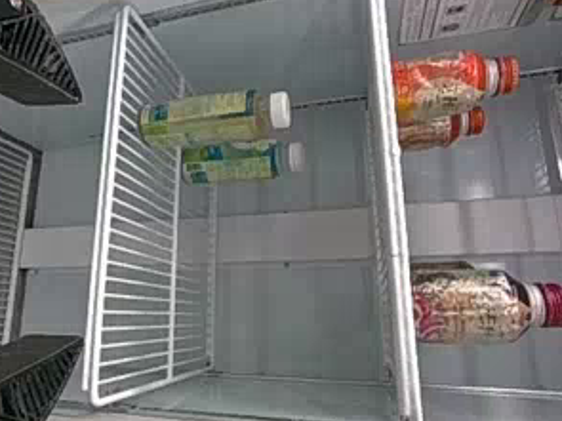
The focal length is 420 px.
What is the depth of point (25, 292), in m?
0.882
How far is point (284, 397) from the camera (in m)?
0.517
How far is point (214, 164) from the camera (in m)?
0.599
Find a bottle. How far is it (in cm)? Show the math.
Location: (239, 117)
Endpoints: (139, 126), (291, 111)
Apparent span = √((291 - 139)² + (126 - 111)²) = 153 px
Physical span ≈ 18.0 cm
Distance from the camera = focal length × physical span / apparent span = 420 × 18.0 / 153 = 49.4 cm
